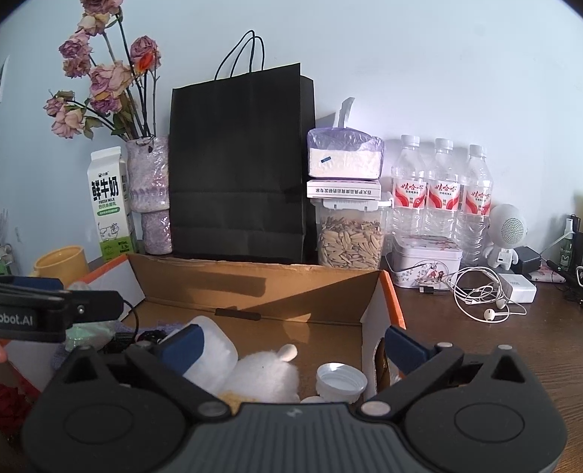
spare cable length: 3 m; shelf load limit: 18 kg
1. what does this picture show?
a cluttered tabletop with an open box of assorted things in front of a black shopping bag, flowers and bottled water, with black gripper parts in the foreground.
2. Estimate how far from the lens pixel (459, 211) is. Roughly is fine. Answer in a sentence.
From where the picture was taken, pixel (459, 211) is about 0.42 m away.
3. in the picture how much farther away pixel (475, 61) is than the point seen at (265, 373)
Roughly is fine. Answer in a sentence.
Measured from the camera, pixel (475, 61) sits behind the point seen at (265, 373) by 0.19 m.
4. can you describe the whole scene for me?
an open cardboard box full of mixed items, including something white and fluffy and a jar with a white lid, sits on a dark wooden table. behind it are a black paper bag, a vase of dried pink flowers, a carton, a pack of tissues on a clear container, some water bottles and a small white fan. black gripper parts stick into view along the bottom and left.
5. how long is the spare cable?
the spare cable is 3 m long.
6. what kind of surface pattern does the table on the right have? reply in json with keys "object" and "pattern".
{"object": "table", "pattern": "wood grain"}
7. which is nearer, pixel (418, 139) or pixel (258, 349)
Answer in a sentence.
Between pixel (418, 139) and pixel (258, 349), the lens is nearest to pixel (258, 349).
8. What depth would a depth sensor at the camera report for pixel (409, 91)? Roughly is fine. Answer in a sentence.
Measured from the camera, pixel (409, 91) is 0.42 m away.
